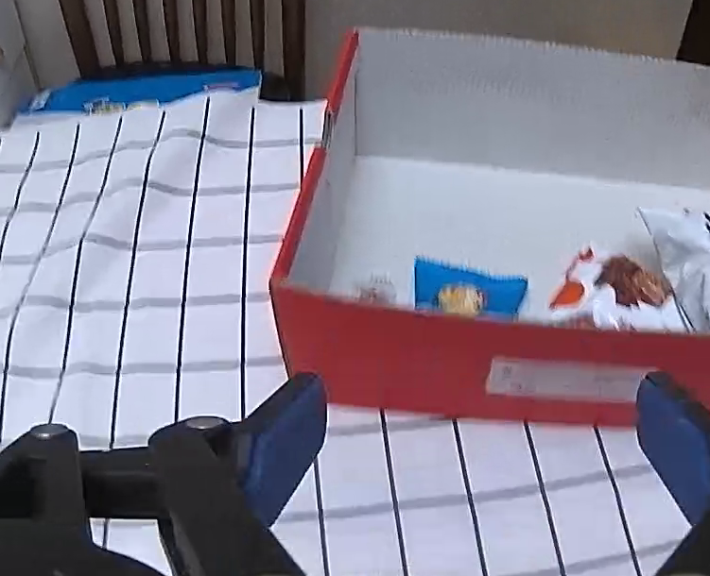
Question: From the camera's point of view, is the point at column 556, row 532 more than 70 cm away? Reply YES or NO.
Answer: NO

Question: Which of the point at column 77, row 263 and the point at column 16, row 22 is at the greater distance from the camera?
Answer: the point at column 16, row 22

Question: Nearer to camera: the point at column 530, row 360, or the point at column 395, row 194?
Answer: the point at column 530, row 360

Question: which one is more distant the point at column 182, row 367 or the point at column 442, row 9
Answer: the point at column 442, row 9

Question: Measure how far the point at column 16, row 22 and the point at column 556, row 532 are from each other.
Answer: 114.1 cm

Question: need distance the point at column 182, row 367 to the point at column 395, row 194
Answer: 18.8 cm

